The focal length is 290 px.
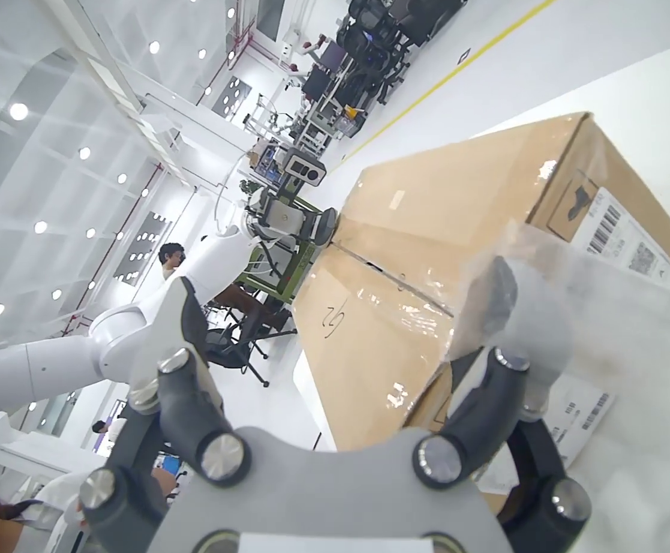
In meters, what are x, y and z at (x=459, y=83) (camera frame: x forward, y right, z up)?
(2.212, 1.043, 1.621)

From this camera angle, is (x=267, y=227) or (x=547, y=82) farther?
(x=547, y=82)

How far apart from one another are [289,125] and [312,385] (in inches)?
212.44

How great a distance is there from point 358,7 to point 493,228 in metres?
4.464

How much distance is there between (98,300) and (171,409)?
25.034 ft

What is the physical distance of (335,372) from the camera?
24.3cm

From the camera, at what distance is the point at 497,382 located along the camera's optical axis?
6.4 centimetres

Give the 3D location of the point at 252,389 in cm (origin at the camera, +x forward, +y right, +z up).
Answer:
(284.5, -81.6, -110.4)

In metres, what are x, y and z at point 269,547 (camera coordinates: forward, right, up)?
(0.046, -0.011, -0.044)

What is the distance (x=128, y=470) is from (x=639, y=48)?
181.3 cm

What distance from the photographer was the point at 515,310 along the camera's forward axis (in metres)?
0.074

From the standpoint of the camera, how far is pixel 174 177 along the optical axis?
587.7 cm

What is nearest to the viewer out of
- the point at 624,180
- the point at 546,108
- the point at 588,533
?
the point at 624,180

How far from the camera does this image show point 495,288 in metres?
0.084

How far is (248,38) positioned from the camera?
5.024m

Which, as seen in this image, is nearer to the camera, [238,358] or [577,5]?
[577,5]

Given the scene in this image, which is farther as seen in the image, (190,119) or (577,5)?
(190,119)

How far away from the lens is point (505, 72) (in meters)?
1.703

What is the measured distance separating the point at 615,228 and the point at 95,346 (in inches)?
25.26

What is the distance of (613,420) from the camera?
0.614 ft

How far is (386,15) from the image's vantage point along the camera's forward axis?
3.156 metres

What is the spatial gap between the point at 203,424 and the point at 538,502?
0.076 meters

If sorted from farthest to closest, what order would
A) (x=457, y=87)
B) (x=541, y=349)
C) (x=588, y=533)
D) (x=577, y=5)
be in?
(x=457, y=87)
(x=577, y=5)
(x=588, y=533)
(x=541, y=349)
